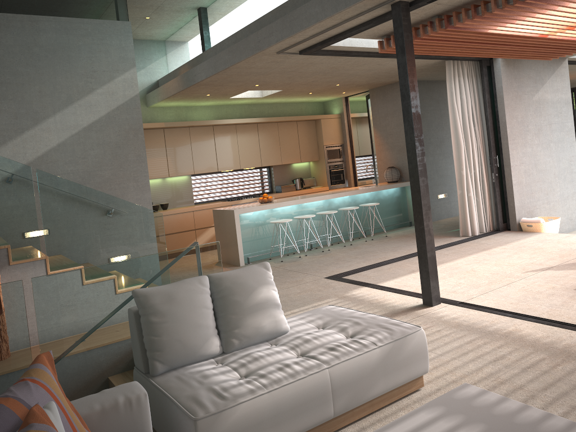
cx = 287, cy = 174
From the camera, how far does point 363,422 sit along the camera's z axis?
285 centimetres

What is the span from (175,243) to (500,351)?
6868 mm

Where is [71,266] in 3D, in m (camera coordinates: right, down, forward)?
(-2.29, 0.98, 5.27)

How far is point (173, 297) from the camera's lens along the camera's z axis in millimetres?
2977

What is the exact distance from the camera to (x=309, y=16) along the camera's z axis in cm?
526

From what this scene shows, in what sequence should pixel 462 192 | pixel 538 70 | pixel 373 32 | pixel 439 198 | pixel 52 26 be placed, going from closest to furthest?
pixel 373 32 → pixel 52 26 → pixel 462 192 → pixel 538 70 → pixel 439 198

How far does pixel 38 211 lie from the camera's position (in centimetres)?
631

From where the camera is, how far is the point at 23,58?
20.7 feet

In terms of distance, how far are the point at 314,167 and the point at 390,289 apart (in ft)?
21.3

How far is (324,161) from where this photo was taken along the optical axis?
37.7 feet

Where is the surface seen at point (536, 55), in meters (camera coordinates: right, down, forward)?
(3.82, -1.82, 7.62)

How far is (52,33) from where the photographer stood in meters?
6.49

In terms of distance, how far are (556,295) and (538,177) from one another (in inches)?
178

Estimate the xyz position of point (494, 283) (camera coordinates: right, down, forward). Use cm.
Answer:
(226, 119, 542)

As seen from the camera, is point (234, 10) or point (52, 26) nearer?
point (52, 26)

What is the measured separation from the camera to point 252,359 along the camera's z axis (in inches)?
114

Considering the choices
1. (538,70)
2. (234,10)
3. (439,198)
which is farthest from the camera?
(439,198)

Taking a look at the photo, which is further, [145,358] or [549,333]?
[549,333]

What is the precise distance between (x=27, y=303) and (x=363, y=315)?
3.45 metres

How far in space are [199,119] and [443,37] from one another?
5.99 metres

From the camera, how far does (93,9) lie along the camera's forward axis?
6812 mm

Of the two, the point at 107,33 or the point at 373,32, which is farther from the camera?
the point at 107,33

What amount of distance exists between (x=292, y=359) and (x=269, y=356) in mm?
148
